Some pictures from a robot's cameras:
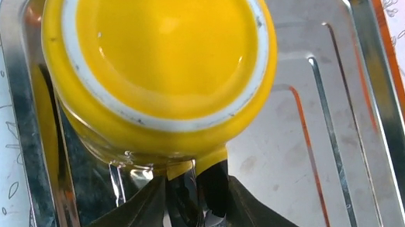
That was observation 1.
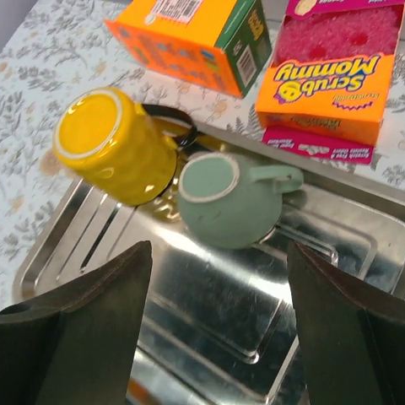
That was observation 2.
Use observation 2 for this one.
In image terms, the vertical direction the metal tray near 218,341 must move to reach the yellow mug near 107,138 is up.
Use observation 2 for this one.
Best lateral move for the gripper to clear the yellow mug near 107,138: right.
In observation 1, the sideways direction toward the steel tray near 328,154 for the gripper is right.
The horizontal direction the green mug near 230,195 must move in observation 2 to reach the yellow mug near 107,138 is left.
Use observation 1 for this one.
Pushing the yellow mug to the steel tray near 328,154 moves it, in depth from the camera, farther
